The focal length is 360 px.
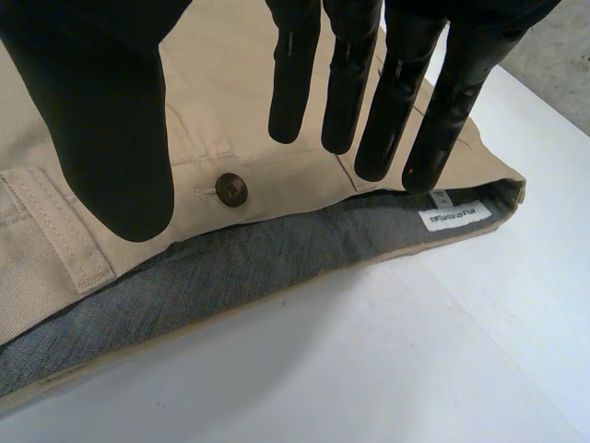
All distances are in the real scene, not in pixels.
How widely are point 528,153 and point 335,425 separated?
0.410 m

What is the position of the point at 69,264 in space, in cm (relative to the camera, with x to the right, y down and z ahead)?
(-8.1, 1.7, 13.1)

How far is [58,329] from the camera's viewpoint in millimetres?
122

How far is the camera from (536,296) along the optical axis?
0.839 ft

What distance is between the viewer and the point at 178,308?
0.475 ft

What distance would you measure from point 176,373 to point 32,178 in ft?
0.307

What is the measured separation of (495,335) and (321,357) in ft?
0.402

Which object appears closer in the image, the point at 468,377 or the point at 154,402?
the point at 154,402

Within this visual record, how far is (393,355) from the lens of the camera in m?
0.181

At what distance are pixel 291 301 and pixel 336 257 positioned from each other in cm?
3.6

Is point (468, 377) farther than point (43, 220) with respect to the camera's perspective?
Yes

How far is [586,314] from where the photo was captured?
27.0 centimetres

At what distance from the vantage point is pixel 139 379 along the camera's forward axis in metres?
0.131

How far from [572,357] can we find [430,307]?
0.374 feet

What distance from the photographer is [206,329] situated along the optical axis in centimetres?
15.0

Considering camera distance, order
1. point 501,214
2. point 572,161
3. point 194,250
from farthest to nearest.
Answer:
point 572,161, point 501,214, point 194,250

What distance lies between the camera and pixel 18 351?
0.375ft

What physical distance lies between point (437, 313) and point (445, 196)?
10.0 centimetres

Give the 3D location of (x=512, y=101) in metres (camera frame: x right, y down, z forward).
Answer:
(0.322, -0.170, 0.525)

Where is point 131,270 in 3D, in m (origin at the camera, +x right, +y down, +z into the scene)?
(-0.064, 0.021, 0.145)

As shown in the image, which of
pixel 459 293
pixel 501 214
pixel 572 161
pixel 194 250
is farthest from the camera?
pixel 572 161

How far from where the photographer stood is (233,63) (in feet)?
0.832

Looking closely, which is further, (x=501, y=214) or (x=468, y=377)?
(x=501, y=214)
